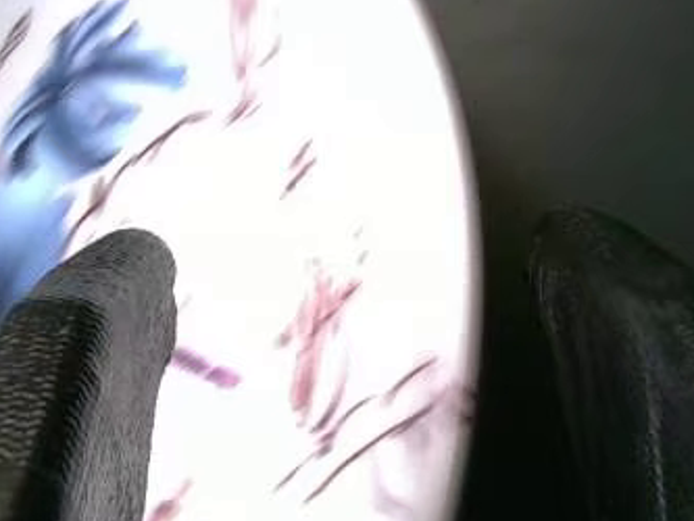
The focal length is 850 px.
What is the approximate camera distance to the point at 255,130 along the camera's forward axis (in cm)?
14.1

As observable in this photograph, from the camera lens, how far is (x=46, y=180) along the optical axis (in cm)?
15.7

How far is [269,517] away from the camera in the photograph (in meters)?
0.117

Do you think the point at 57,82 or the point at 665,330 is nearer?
the point at 665,330

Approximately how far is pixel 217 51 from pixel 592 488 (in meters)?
0.095

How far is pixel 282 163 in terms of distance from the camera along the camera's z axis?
13.6 cm

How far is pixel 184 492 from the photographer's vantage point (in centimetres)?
12.5

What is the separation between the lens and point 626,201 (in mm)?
133

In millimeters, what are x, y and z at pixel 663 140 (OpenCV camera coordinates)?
(50, -19, 137)

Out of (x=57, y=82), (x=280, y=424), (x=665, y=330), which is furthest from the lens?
(x=57, y=82)

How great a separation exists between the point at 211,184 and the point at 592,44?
7.0 centimetres

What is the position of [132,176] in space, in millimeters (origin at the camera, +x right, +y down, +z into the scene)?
(-39, -15, 150)

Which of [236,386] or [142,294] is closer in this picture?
[142,294]

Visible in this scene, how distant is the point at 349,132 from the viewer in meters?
0.128

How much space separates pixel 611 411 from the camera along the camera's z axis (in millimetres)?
86

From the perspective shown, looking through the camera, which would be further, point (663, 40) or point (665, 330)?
point (663, 40)

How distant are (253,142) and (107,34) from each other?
0.045 m

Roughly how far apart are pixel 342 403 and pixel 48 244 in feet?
0.226

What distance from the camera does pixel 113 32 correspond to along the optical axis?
160mm

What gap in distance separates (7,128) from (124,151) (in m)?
0.031

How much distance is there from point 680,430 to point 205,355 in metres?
0.077

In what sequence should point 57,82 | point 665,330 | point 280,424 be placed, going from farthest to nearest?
point 57,82 > point 280,424 > point 665,330

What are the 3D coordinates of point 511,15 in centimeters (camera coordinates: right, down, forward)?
(3.0, -4.4, 15.2)
